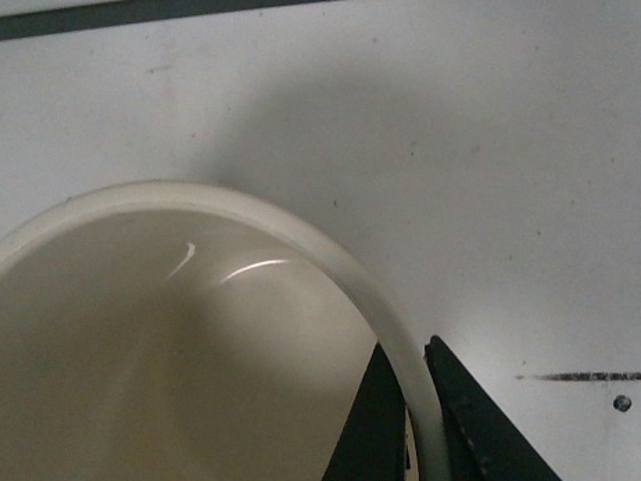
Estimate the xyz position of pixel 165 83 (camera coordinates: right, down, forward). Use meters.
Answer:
(-0.053, -0.053, 0.188)

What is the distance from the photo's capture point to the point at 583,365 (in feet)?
0.512

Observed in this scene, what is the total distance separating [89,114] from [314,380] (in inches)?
4.71

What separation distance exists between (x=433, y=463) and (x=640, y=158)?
0.408 feet

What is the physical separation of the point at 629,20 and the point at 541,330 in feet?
0.322

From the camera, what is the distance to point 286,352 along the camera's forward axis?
157 millimetres

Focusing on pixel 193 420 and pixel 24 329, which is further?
pixel 193 420

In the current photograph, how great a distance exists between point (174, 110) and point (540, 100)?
0.118 m

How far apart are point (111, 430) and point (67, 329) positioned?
34mm

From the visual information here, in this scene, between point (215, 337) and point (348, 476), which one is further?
point (215, 337)

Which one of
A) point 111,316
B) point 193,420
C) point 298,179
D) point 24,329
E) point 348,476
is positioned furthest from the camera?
point 298,179

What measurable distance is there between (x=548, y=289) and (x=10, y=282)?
0.445 ft

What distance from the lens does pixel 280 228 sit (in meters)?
0.084

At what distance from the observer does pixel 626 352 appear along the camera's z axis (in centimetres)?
15.4

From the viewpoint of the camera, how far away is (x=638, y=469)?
0.151 m

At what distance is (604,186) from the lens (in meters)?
0.159

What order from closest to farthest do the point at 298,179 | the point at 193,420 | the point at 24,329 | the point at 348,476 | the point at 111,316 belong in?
the point at 348,476 < the point at 24,329 < the point at 111,316 < the point at 193,420 < the point at 298,179

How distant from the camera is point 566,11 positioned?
0.165 m

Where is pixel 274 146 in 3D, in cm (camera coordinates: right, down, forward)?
(-1.5, -3.1, 17.9)

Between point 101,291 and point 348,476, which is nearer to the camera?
point 348,476

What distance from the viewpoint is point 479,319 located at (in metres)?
0.162

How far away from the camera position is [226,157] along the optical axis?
7.15 inches

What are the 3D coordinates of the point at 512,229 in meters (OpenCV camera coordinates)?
(0.057, -0.003, 0.163)
